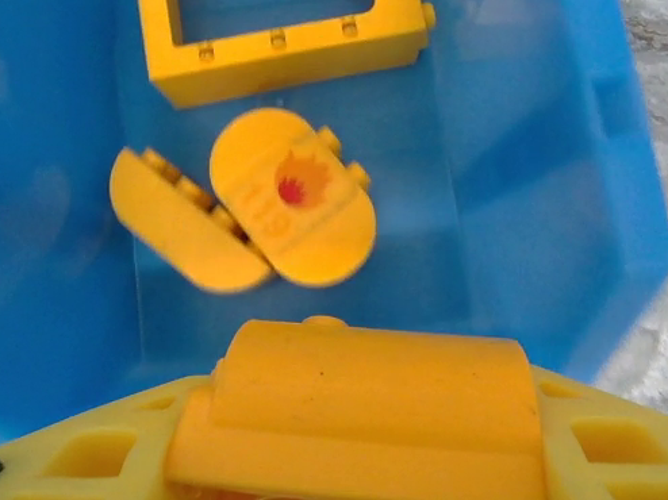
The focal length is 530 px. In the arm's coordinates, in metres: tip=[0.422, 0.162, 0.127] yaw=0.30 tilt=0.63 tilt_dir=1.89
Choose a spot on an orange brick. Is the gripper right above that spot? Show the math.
Orange brick: pixel (365, 410)
Going straight down, the gripper lands at: (352, 400)
Offset right in the picture ≈ 0.002 m
Offset up in the picture ≈ 0.004 m
Picture right, in the arm's axes = (cos(yaw), sin(yaw)) = (cos(0.30), sin(0.30)) = (0.955, 0.296)
Picture up, in the arm's axes = (-sin(yaw), cos(yaw)) = (-0.296, 0.955)
Move = offset right × picture right + offset up × picture up = 0.002 × (0.955, 0.296) + 0.004 × (-0.296, 0.955) = (0.001, 0.004) m
Target = tip + move = (0.422, 0.162) + (0.001, 0.004) = (0.423, 0.166) m
Length of the move = √(0.001² + 0.004²) = 0.004 m
Lined up (within 0.02 m)? 0.004 < 0.02, so yes
